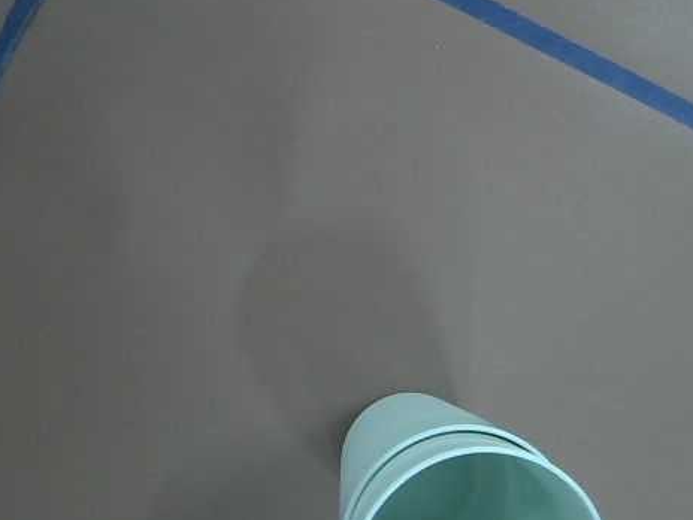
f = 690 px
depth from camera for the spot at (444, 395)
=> 11.7 inches
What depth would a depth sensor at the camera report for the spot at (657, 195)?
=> 11.9 inches
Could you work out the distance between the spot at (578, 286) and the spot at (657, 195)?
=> 2.0 inches
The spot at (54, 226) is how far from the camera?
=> 10.8 inches
